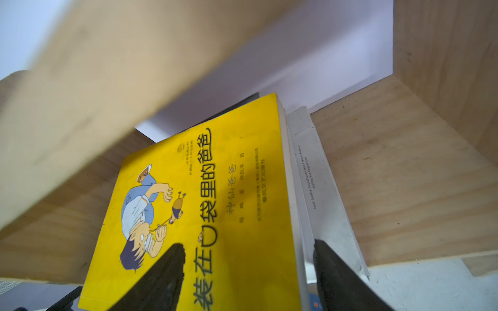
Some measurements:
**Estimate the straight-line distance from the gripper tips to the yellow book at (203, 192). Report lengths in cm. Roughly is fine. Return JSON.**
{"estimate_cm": 6}

